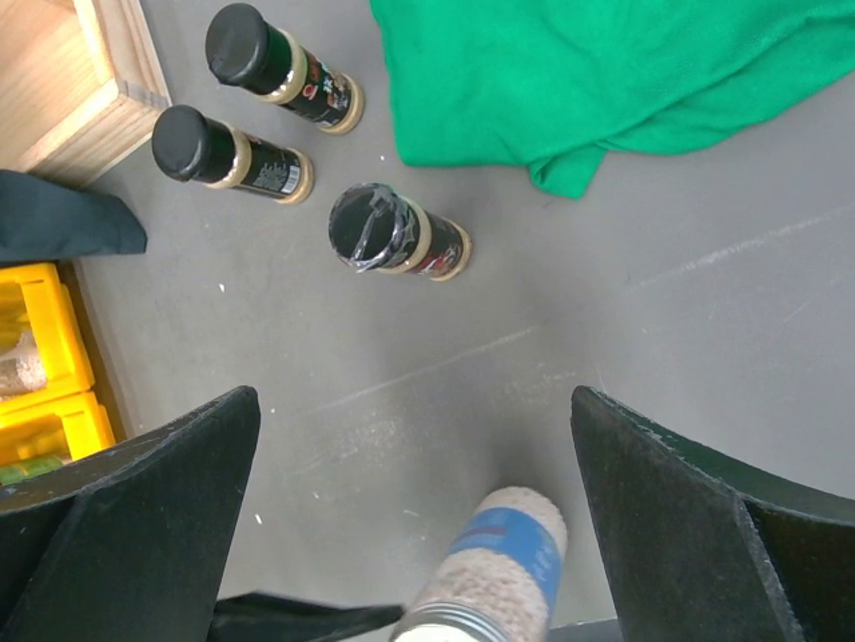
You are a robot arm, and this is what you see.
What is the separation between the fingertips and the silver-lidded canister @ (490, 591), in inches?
5.0
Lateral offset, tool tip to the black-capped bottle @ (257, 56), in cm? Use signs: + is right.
-8.3
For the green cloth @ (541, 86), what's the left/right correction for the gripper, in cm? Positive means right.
6.9
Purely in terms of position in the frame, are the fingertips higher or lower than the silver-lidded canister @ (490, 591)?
higher
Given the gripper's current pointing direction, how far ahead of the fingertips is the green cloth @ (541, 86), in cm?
21.2
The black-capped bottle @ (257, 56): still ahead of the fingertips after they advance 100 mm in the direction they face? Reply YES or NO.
YES
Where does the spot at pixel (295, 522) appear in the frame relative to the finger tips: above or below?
below
